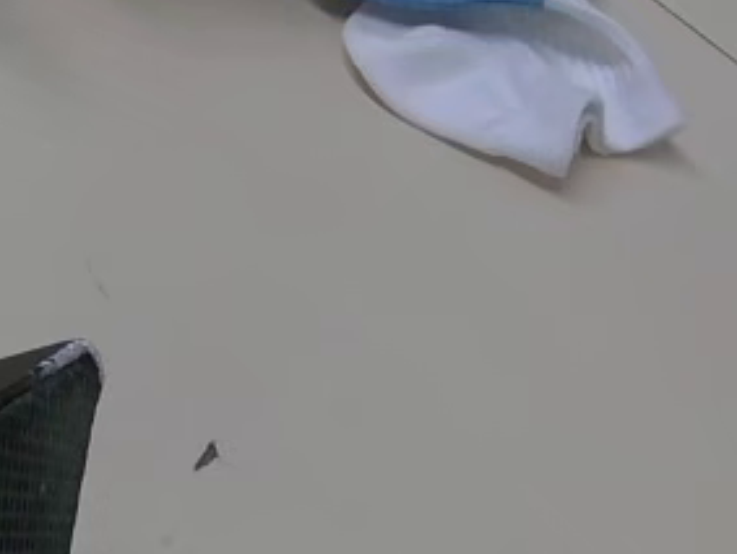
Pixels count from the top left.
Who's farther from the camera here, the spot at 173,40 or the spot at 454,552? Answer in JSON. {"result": "spot at 173,40"}
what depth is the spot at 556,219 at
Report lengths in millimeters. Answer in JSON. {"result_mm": 265}
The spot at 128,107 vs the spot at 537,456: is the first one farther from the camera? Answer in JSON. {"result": true}
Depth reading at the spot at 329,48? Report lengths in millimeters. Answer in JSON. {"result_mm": 290}
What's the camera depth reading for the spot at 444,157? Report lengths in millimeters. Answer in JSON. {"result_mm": 271}
